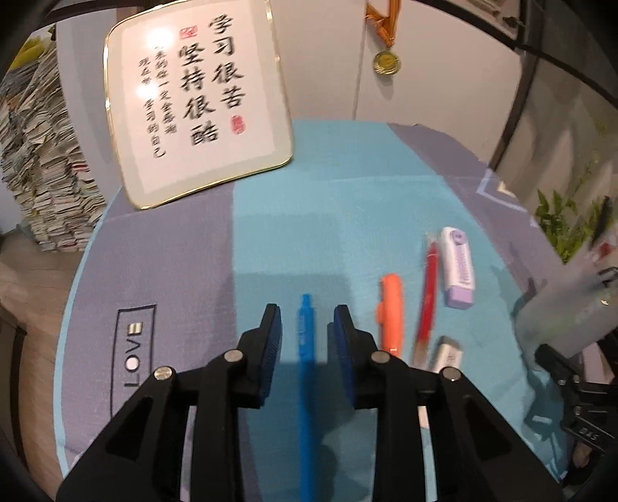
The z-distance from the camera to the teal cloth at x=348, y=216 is 21 centimetres.
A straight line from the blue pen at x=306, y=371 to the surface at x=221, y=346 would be 5 centimetres long.
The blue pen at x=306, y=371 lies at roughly 13 centimetres from the camera.
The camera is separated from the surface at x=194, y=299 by 15 centimetres.
